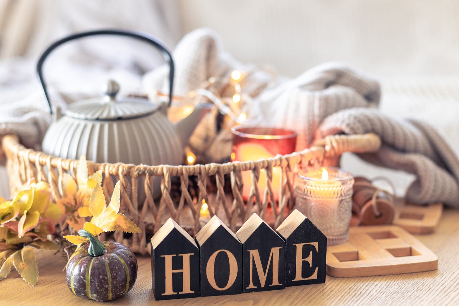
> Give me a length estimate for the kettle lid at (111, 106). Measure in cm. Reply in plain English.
around 9.2 centimetres
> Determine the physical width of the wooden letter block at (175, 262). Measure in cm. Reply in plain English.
It's about 4.0 centimetres across.
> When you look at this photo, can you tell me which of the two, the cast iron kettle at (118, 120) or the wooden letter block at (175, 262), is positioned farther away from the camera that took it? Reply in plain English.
The cast iron kettle is the farther one.
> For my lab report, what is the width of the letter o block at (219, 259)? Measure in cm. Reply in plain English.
It's about 3.6 centimetres across.
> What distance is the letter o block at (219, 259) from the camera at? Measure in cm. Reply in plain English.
The camera is 59.7 centimetres from the letter o block at (219, 259).
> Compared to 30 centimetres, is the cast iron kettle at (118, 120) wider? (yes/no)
No
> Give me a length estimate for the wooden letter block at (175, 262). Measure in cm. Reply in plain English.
I'd put the wooden letter block at (175, 262) at 6.9 centimetres.
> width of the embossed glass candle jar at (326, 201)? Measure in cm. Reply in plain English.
Around 5.6 centimetres, I'd say.
